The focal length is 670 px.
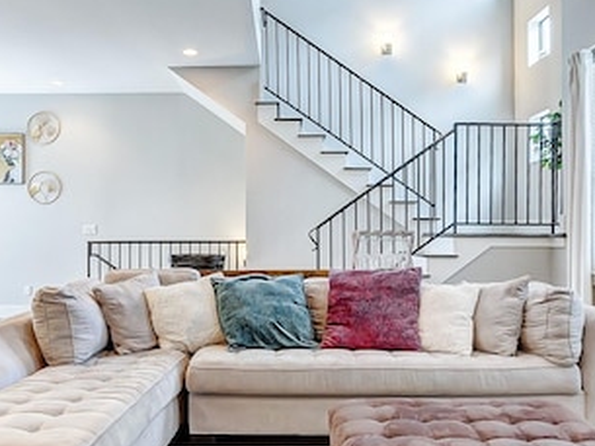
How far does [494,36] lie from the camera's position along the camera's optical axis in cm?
831

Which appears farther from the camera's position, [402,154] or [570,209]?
[402,154]

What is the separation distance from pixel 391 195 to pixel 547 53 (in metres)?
2.33

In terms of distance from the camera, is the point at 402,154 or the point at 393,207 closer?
the point at 393,207

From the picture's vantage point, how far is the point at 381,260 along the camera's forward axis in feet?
20.7

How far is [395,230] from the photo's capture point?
6.57 metres

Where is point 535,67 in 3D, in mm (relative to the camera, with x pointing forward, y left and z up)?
(7638, -2712, 1770)

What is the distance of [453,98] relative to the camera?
8308 millimetres

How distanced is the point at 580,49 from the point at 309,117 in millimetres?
3039

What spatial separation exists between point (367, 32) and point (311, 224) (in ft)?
8.96

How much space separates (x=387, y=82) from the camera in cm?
833

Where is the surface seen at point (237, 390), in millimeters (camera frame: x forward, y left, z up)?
(3311, 299, -837)

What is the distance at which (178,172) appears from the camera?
29.5 ft

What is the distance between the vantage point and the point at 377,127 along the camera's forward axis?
323 inches

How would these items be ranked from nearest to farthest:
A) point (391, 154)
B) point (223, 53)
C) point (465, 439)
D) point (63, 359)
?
point (465, 439), point (63, 359), point (223, 53), point (391, 154)

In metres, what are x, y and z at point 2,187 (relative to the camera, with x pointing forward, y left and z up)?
(9.04, 3.93, 0.46)

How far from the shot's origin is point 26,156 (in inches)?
357

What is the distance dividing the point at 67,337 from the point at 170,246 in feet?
18.8

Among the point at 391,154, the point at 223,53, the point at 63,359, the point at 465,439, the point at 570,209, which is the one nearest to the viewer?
the point at 465,439

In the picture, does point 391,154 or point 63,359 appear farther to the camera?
point 391,154

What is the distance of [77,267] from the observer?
29.5ft

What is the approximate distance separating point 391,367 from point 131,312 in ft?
4.60

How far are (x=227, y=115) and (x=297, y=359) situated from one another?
182 inches
